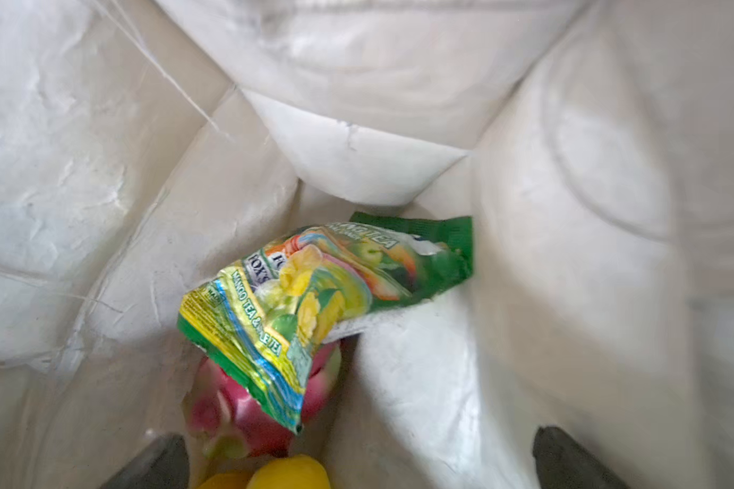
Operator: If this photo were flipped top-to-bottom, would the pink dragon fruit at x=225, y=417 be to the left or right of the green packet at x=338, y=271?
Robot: Left
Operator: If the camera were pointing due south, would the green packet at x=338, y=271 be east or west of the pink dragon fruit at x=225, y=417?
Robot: West
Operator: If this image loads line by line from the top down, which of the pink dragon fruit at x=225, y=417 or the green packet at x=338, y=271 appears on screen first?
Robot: The green packet
